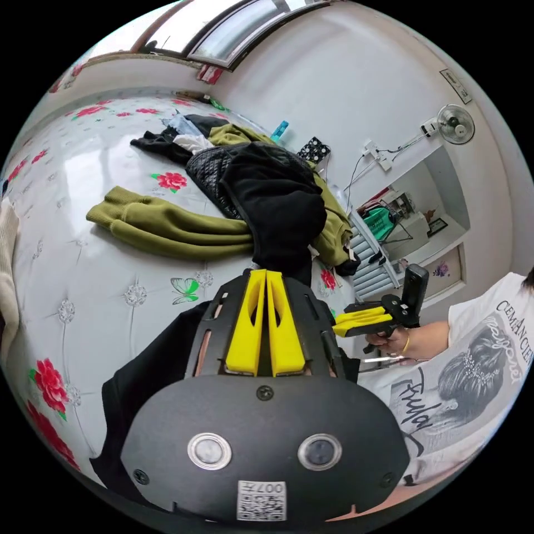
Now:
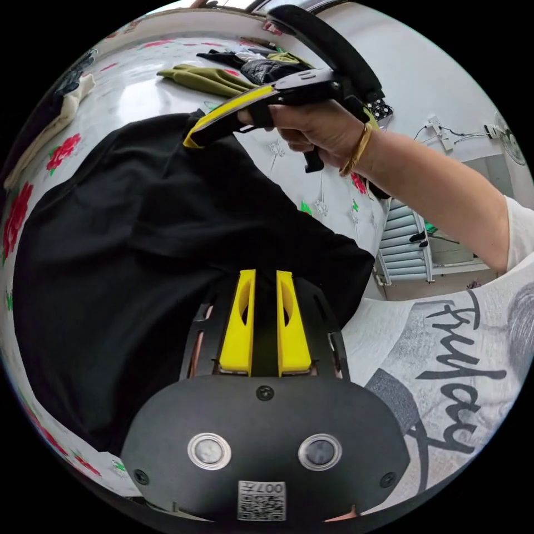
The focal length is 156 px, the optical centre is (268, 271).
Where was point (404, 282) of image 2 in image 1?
[374, 296]
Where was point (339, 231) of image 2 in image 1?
hidden
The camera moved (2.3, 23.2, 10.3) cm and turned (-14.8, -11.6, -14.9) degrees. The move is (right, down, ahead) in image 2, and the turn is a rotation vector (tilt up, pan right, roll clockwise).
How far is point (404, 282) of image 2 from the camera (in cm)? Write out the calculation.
In image 1: (374, 296)
Lens distortion: too large to triangulate
Estimated depth ~ 204.4 cm
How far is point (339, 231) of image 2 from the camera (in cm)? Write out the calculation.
In image 1: hidden, so can't triangulate
Estimated depth ~ 32.8 cm
